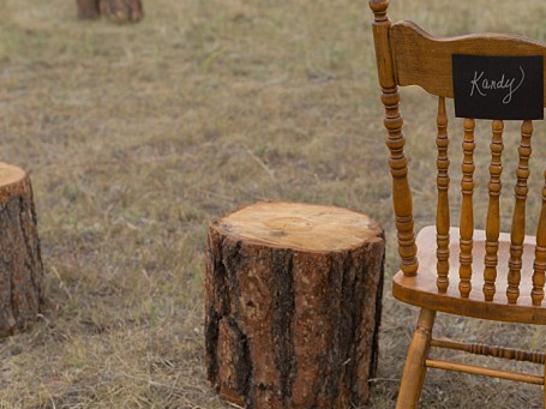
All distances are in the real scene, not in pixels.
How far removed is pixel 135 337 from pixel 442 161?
6.21 feet

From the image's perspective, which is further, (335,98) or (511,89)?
(335,98)

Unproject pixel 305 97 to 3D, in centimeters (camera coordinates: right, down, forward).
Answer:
(25, -82, 770)

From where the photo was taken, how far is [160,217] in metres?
5.26

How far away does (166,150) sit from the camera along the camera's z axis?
253 inches

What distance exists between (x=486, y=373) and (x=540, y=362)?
167 millimetres

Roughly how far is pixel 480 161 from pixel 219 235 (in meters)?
3.50

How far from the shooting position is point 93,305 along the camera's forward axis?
4246 mm

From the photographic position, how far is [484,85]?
92.0 inches

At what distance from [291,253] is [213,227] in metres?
0.33

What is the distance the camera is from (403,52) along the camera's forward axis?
2397 millimetres

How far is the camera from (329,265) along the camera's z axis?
3.10m

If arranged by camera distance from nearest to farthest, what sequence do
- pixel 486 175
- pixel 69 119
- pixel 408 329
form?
pixel 408 329
pixel 486 175
pixel 69 119

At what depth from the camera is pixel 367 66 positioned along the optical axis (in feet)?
28.6

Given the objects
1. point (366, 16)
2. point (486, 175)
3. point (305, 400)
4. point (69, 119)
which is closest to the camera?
point (305, 400)

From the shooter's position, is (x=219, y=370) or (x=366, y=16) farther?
(x=366, y=16)

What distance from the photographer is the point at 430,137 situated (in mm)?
6753

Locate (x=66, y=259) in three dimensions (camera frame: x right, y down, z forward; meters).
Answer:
(-0.95, 0.26, 4.73)

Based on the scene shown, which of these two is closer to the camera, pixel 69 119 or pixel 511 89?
pixel 511 89

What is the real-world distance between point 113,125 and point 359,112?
1.75m

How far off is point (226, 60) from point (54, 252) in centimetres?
445

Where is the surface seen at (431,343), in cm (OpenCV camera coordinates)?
(47, 41, 290)

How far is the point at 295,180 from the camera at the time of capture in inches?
231
